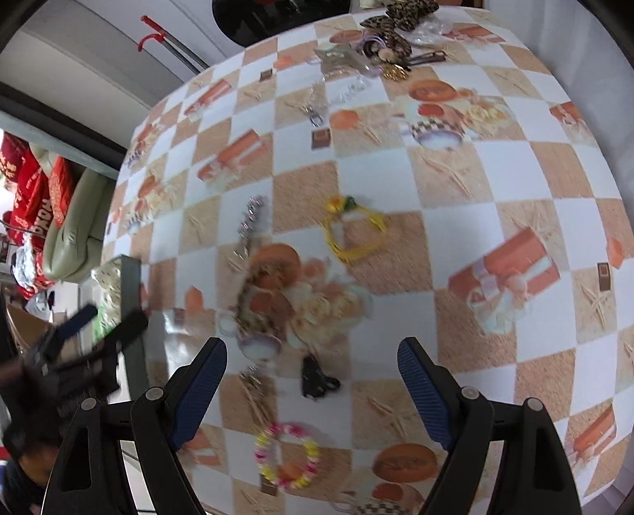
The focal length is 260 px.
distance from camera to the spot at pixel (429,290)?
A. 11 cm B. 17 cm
B

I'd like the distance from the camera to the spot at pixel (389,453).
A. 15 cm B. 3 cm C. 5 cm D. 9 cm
A

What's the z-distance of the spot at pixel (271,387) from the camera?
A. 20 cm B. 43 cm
A

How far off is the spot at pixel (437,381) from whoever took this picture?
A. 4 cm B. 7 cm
B

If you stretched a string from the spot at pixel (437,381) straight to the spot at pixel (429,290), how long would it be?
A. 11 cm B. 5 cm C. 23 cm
A

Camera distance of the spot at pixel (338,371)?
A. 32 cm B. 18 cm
B

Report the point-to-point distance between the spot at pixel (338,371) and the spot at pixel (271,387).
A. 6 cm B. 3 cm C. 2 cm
A

